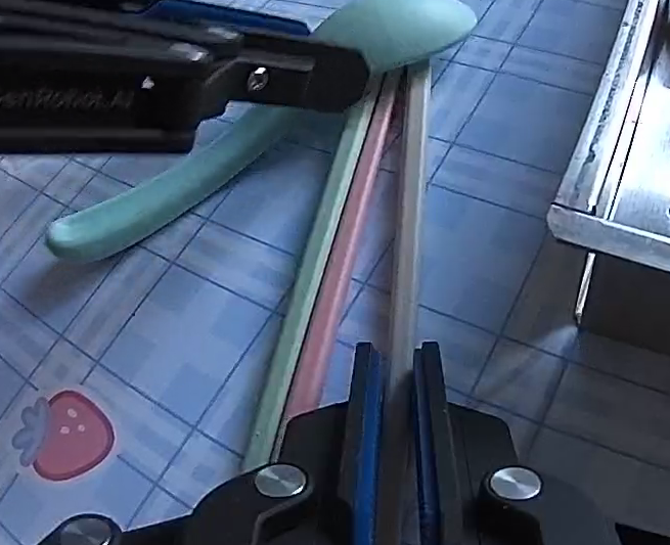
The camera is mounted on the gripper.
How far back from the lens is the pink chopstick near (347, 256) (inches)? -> The pink chopstick near (347, 256) sits about 6.0 inches away.
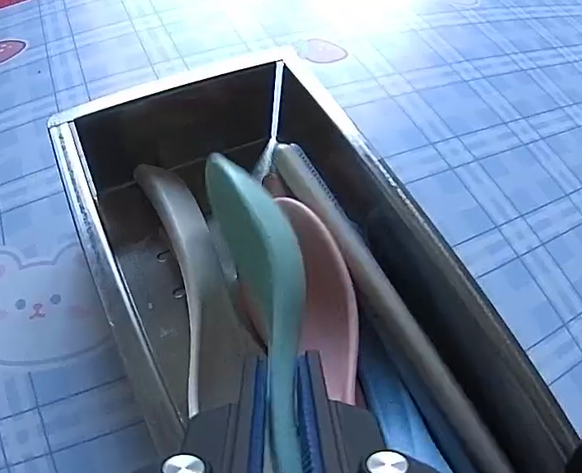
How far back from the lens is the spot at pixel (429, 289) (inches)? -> The spot at pixel (429, 289) sits about 5.9 inches away.
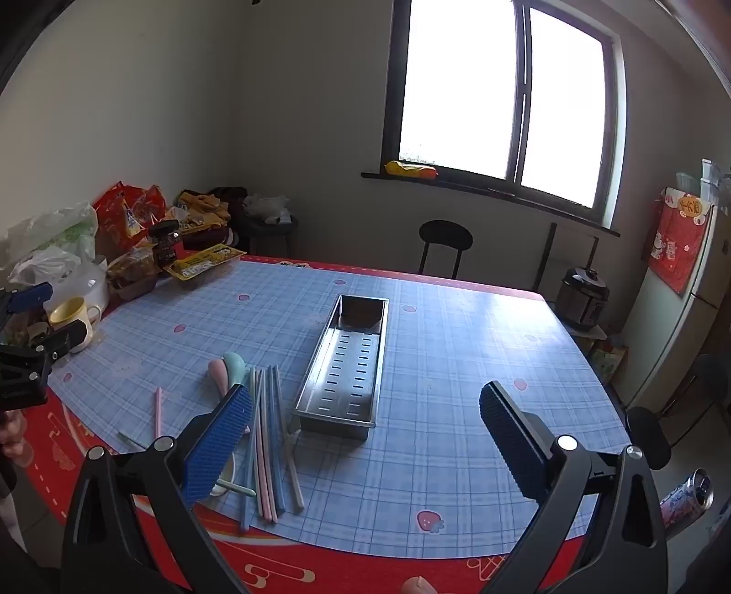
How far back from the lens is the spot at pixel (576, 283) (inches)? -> The spot at pixel (576, 283) sits about 41.1 inches away.
